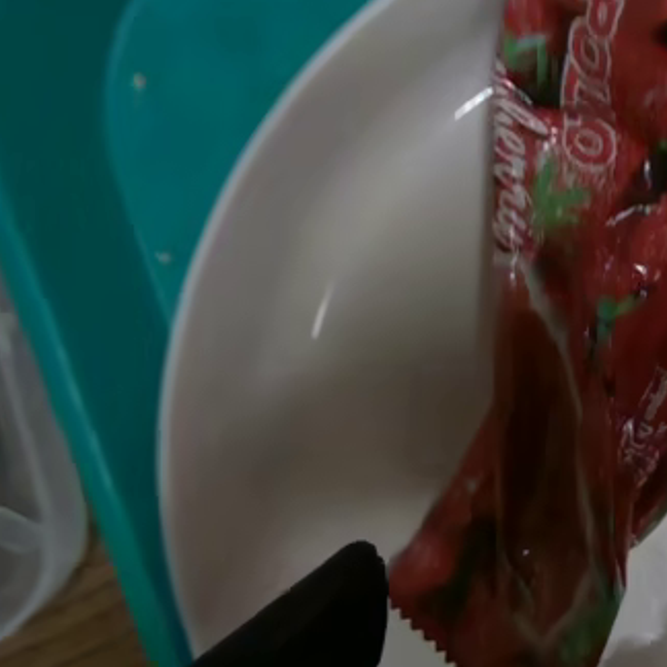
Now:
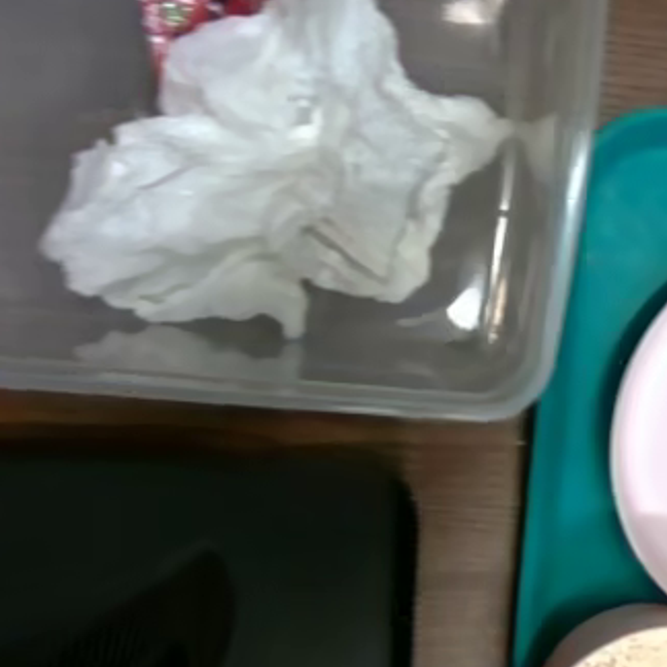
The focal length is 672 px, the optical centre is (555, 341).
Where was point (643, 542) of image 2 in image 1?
out of view
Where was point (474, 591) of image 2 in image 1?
out of view
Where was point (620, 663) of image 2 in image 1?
out of view
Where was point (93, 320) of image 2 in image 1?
out of view
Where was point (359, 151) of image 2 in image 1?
out of view
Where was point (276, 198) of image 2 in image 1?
out of view
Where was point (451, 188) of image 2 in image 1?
out of view
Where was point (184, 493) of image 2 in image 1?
out of view
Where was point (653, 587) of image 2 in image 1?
out of view
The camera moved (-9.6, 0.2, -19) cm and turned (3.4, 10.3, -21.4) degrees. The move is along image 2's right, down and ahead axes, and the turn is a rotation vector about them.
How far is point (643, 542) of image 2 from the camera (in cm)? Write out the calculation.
Match in image 1: out of view, so can't triangulate
Estimated depth ≈ 29.8 cm
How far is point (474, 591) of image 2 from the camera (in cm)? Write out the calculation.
Match in image 1: out of view, so can't triangulate
Estimated depth ≈ 30.3 cm
